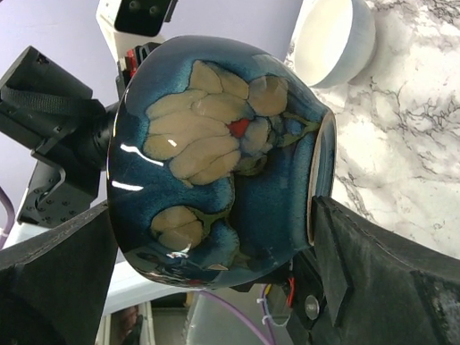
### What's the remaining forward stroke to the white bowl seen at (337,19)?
Approx. 33.7 centimetres.

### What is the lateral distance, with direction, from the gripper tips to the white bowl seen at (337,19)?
From here, 14.1 centimetres right.

